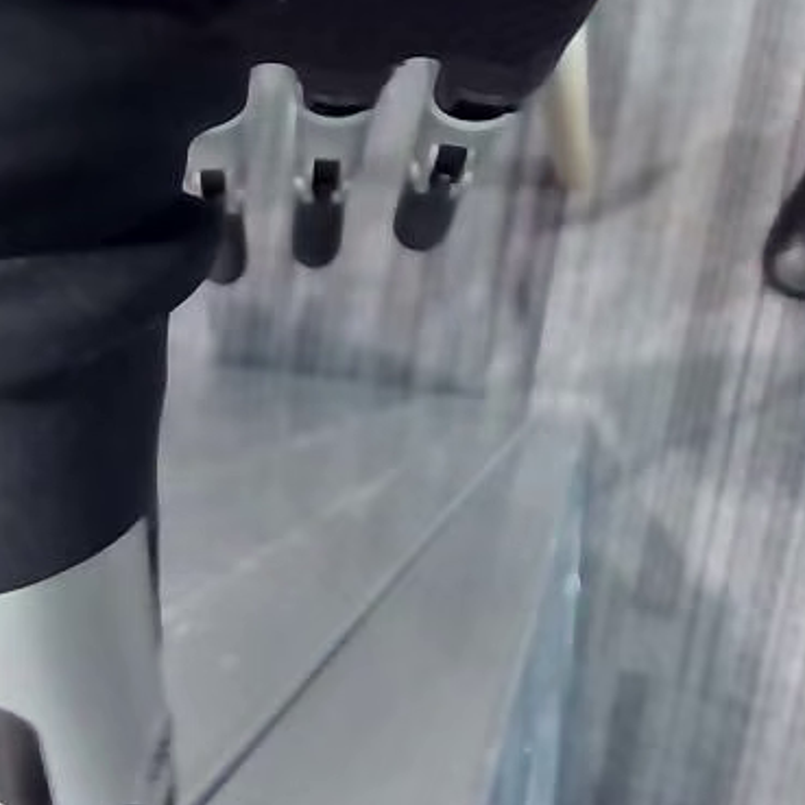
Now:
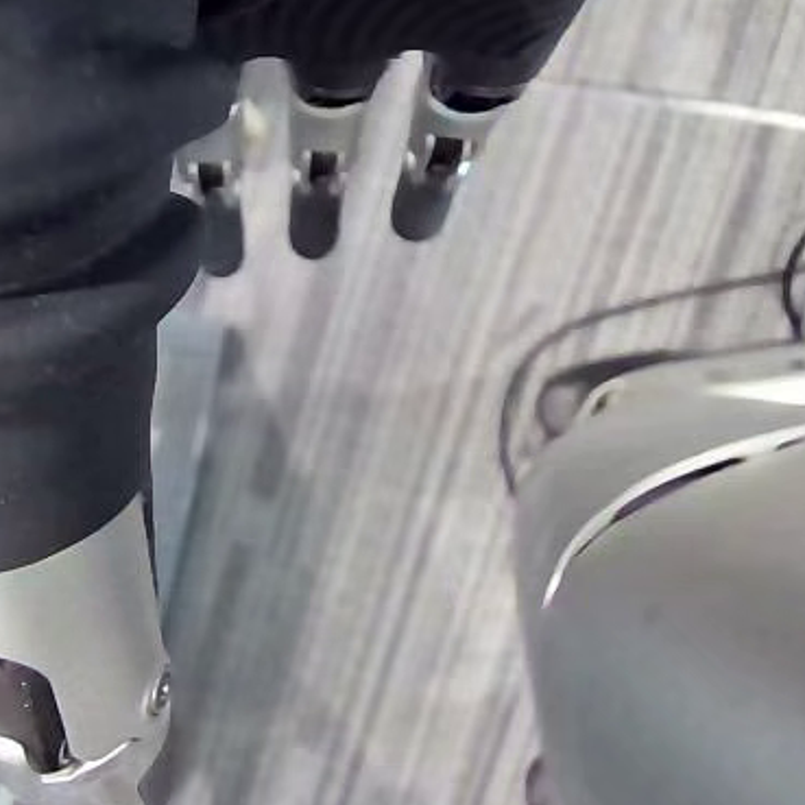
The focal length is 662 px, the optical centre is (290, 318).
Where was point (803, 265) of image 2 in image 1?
out of view
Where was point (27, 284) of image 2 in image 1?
on the gripper
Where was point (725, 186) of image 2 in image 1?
out of view
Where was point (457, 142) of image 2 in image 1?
on the gripper
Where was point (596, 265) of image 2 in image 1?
out of view
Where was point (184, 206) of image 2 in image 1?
on the gripper
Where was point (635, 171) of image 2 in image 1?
out of view
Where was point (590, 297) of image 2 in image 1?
out of view
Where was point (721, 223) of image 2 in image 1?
out of view
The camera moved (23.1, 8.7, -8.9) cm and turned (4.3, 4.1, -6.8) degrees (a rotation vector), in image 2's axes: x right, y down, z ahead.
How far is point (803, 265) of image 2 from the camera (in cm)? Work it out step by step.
In image 1: out of view, so can't triangulate
Estimated depth ≈ 50.0 cm
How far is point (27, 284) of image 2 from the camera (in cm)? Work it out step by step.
In image 1: it moves with the camera, so can't triangulate
Estimated depth ≈ 5.4 cm
